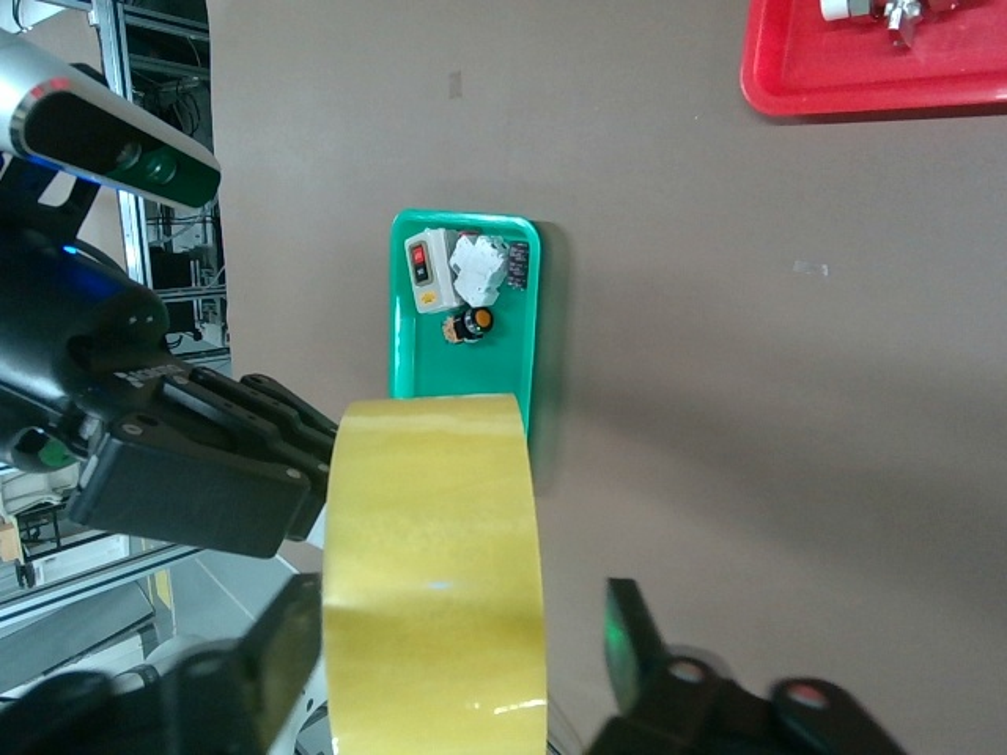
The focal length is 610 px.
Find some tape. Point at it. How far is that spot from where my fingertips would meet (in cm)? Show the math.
Where the fingertips would meet: pixel (467, 601), depth: about 16.4 cm
Tape: pixel (435, 629), depth: about 13.6 cm
Ahead = object depth - fingertip depth = 13.6 - 16.4 = -2.8 cm
Right of the fingertips: about -0.5 cm
Down from the fingertips: about -0.4 cm
Total distance = sqrt(ahead^2 + right^2 + down^2) = sqrt((-2.8)^2 + (-0.5)^2 + (-0.4)^2) = 2.9 cm
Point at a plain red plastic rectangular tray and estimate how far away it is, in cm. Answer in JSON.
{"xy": [809, 63], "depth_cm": 47.5}
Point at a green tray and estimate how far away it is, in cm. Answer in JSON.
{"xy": [428, 365], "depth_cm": 85.5}
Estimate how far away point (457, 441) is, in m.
0.158
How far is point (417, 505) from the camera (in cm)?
14.5
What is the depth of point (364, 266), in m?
0.932
